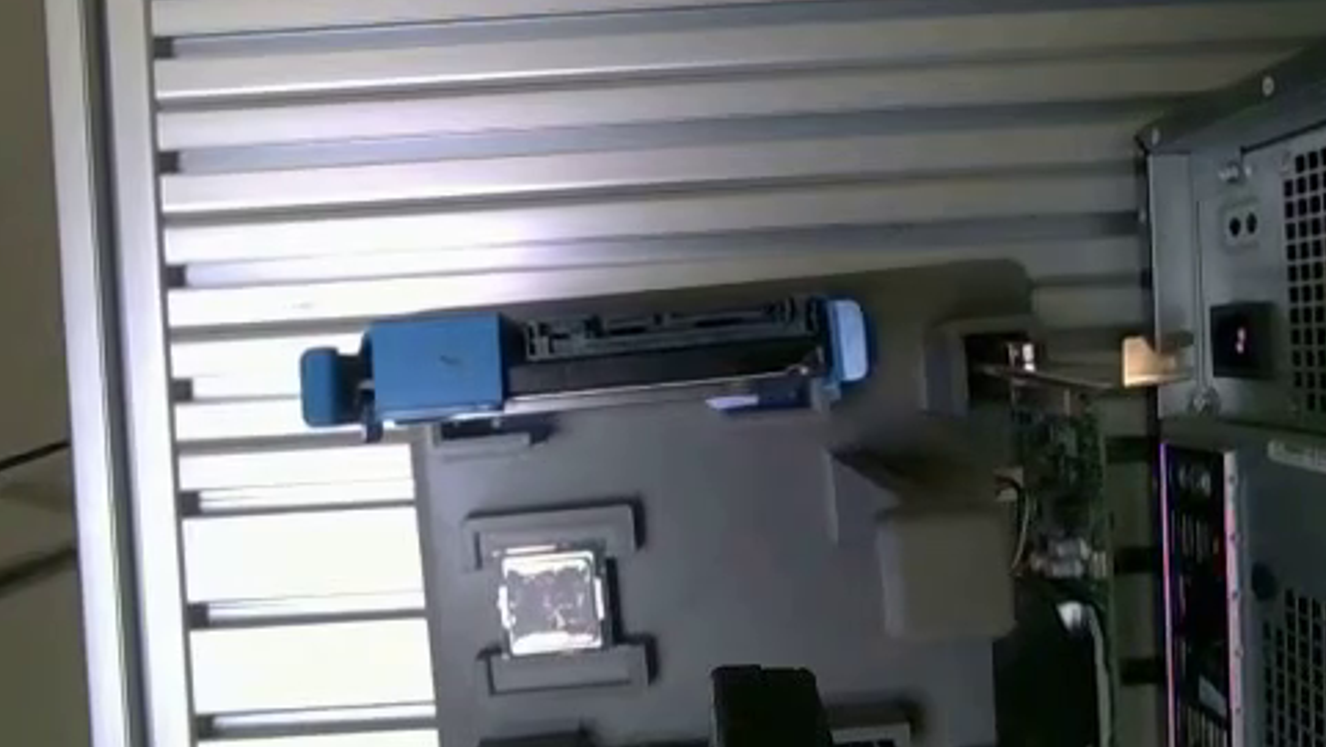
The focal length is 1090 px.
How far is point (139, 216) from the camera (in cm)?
37.6
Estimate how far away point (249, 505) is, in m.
0.38
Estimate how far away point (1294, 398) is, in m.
0.32
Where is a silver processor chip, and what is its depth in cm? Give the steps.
Location: (552, 588)
Edges: (500, 602), (605, 602)
Size in the image = 605 − 500 = 105 px
True size ≈ 3.5 cm
Depth = focal length × true size / size in the image = 1090 × 3.5 / 105 = 36.3 cm
